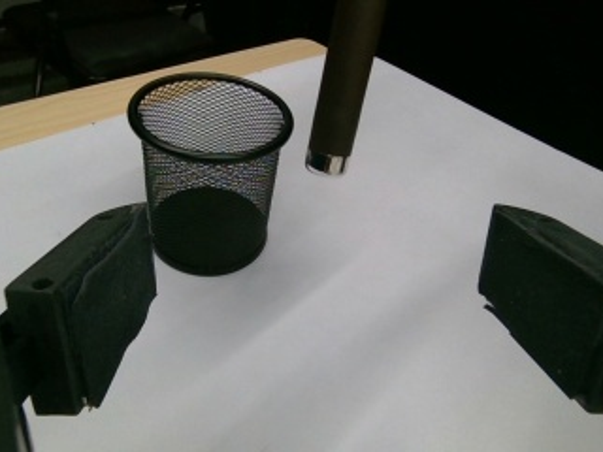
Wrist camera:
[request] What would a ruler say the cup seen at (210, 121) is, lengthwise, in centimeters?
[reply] roughly 12.7 cm
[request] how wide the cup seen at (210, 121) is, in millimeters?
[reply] roughly 78 mm
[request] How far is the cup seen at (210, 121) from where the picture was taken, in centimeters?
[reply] roughly 27.5 cm
